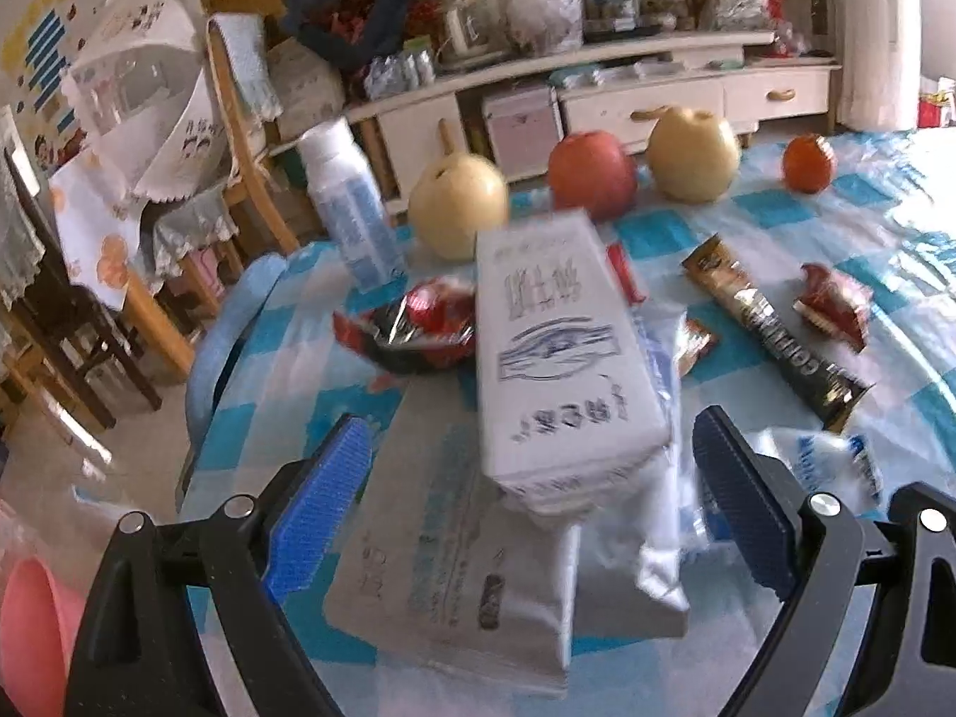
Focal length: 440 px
is the white carton thinner than 5in across
1. Yes
2. No
1

Estimate the distance that separates the red wrapper at pixel (414, 323) and the silver foil bag at pixel (460, 571).
1. 14.8in
2. 3.9in
3. 29.0in
4. 7.6in
2

Out of the silver foil bag and the red wrapper, which is closer in?
1. the red wrapper
2. the silver foil bag
2

I'd like the distance from the camera to the white carton.
1. 2.8in
2. 5.4in
3. 10.4in
4. 1.4in
2

